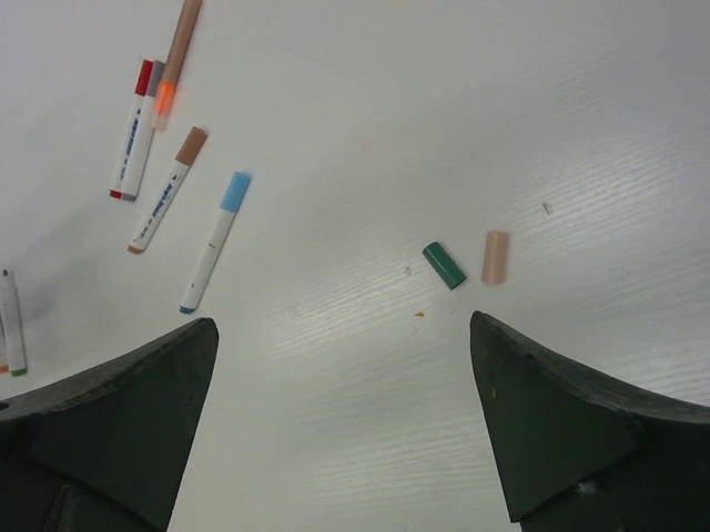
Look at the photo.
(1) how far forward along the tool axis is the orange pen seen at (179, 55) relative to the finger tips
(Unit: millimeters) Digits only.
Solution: 288
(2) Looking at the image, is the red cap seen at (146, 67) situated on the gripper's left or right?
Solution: left
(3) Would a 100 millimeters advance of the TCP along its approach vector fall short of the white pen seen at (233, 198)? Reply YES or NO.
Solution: YES
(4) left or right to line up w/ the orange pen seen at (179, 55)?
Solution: left
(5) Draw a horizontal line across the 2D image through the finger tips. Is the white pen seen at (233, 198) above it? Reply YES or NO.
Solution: YES
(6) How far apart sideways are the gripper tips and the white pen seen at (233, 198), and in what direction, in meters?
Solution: left: 0.088
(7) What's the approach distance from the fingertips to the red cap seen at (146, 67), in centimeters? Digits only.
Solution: 29.0
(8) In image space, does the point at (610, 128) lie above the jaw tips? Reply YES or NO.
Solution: YES
